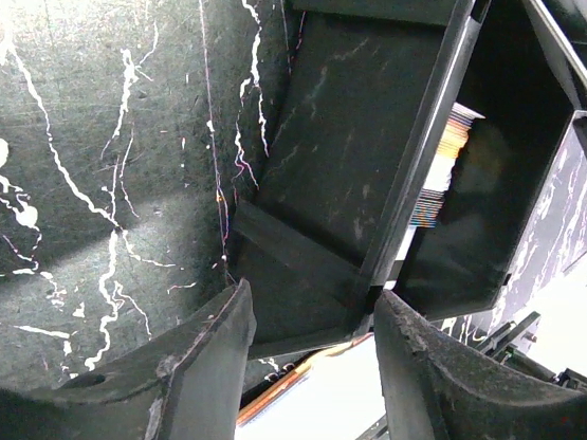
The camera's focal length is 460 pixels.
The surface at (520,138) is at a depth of 21.7 centimeters.
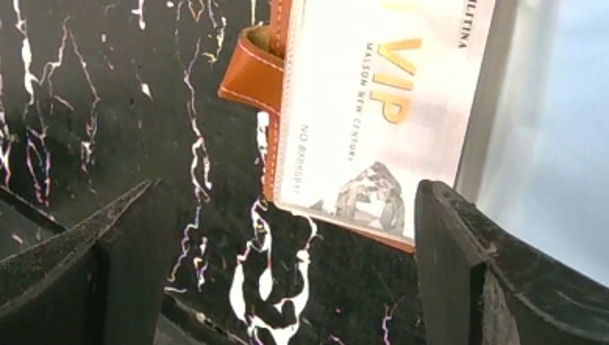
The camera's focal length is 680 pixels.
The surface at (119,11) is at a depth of 29.8 centimeters.
